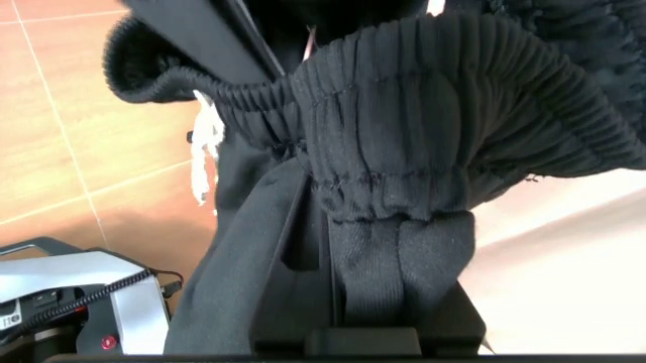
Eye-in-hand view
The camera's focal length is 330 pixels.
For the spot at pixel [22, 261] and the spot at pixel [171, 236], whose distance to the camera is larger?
the spot at pixel [171, 236]
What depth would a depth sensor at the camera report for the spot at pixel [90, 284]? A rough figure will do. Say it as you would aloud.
seven hundred thirty-one millimetres
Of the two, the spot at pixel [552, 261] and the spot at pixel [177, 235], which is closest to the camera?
the spot at pixel [552, 261]
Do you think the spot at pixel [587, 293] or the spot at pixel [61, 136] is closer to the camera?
the spot at pixel [587, 293]
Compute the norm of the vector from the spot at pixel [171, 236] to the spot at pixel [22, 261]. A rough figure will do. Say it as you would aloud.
three hundred seventy-three millimetres
